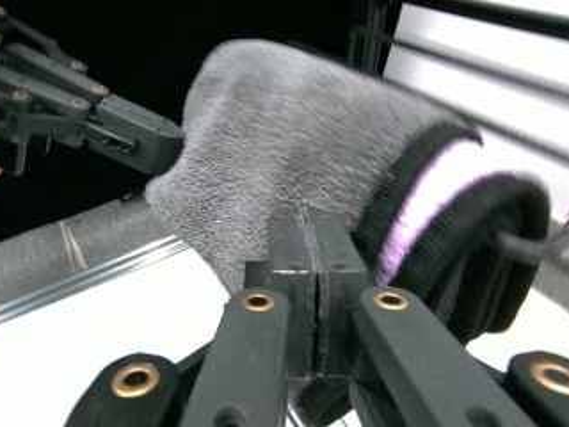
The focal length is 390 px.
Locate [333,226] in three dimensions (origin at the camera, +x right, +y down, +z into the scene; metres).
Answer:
(0.013, 0.004, 0.104)

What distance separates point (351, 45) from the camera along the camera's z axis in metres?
1.345

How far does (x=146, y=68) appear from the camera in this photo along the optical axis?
3.652ft

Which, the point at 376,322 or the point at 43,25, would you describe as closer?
the point at 376,322

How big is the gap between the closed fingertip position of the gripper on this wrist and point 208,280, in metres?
0.339

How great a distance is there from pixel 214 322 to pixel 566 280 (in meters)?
1.229

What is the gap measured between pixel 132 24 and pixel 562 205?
140.7 centimetres

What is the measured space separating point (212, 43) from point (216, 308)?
1.020 m

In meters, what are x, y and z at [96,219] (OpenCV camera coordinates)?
(-0.718, 0.024, 1.439)

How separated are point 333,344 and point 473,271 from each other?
5.9cm

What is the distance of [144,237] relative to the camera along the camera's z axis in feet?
4.565

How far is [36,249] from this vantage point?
131.6 cm

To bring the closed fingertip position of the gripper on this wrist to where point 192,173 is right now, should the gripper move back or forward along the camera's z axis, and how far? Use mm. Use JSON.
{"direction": "forward", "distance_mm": 63}

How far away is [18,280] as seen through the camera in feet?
4.023

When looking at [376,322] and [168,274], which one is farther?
[168,274]

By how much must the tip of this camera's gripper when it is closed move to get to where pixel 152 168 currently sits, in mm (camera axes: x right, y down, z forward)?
(-68, -31, 71)

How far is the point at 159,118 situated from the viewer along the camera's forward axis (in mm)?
189

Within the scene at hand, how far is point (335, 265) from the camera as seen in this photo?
0.272 feet

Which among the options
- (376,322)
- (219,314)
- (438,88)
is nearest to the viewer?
(376,322)

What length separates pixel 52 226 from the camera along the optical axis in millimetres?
1397

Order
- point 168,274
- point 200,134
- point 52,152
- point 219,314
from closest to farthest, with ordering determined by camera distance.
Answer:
point 200,134 < point 219,314 < point 168,274 < point 52,152

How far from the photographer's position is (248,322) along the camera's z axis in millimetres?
65

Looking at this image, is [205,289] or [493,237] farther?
[205,289]

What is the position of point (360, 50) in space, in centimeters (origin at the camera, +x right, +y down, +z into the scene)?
(25.9, -56.1, 134.3)

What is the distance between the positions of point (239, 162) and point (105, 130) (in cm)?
6.7

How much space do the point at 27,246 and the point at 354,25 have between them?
136.8 cm

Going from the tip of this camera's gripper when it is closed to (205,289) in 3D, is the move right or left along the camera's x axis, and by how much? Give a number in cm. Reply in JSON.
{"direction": "left", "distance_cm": 9.1}
